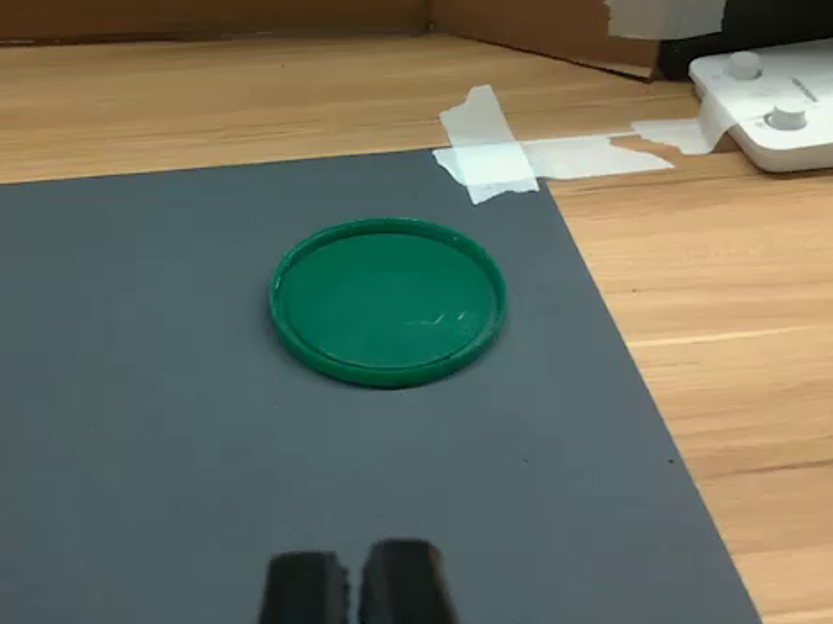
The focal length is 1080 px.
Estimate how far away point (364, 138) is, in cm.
50.7
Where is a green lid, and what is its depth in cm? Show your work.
Location: (386, 303)
Edges: (270, 303), (505, 303)
Apparent size = 505 - 270 = 235 px
Physical size ≈ 8.7 cm
Distance from the camera = focal length * physical size / apparent size = 1080 * 8.7 / 235 = 40.0 cm
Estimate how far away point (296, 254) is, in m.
0.421
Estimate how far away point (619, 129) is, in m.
0.505
